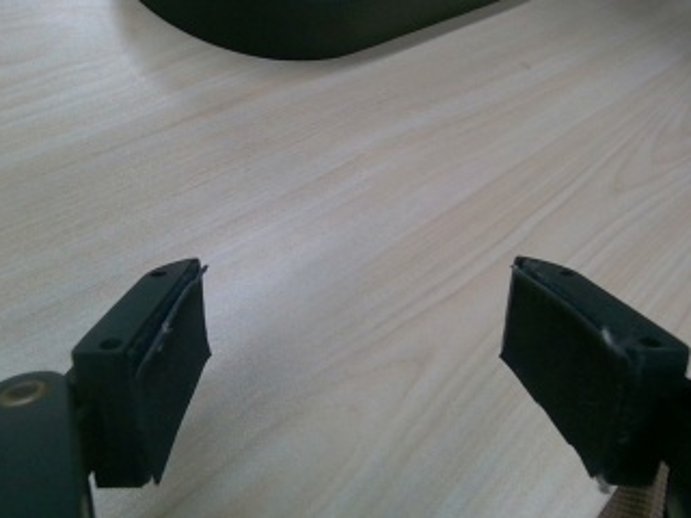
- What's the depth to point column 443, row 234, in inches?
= 7.3
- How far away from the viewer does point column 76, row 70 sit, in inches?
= 6.6
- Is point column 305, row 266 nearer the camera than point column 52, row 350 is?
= no
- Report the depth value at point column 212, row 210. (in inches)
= 6.3
